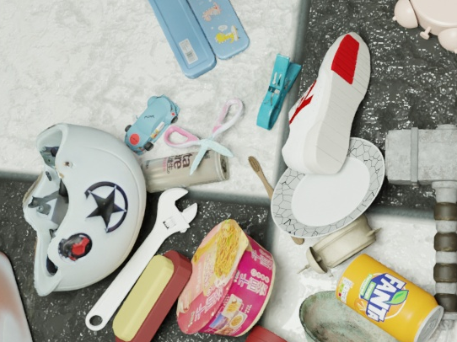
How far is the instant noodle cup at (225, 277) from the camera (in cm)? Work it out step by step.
Opposite edges: (229, 218), (229, 336)
Actual span across the view ≈ 17.4 cm
Span in the image = 336 - 218 = 118 px
Focal length ≈ 770 px
Distance = focal length · actual span / span in the image = 770 · 17.4 / 118 = 113.5 cm
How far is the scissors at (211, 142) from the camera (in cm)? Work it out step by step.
Opposite edges: (162, 139), (243, 104)
Actual span across the view ≈ 14.0 cm
Span in the image = √((243 - 162)² + (139 - 104)²) = 88 px
Distance = focal length · actual span / span in the image = 770 · 14.0 / 88 = 122.5 cm
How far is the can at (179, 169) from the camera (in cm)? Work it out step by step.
Opposite edges: (144, 177), (227, 162)
Actual span across the view ≈ 13.5 cm
Span in the image = √((227 - 144)² + (177 - 162)²) = 84 px
Distance = focal length · actual span / span in the image = 770 · 13.5 / 84 = 123.8 cm
